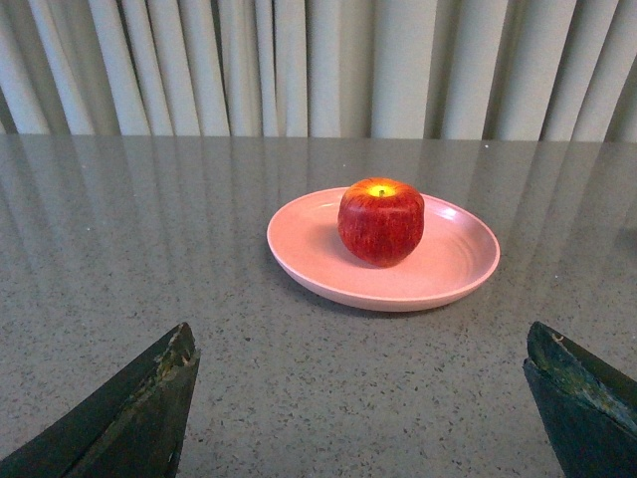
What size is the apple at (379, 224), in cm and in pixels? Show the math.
Physical span ~ 7.2 cm
Endpoints: (372, 263), (389, 179)
Apparent span = sqrt((389 - 372)**2 + (263 - 179)**2) = 86 px
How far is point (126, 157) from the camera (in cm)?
60.0
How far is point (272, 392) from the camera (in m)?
0.225
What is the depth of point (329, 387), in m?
0.229
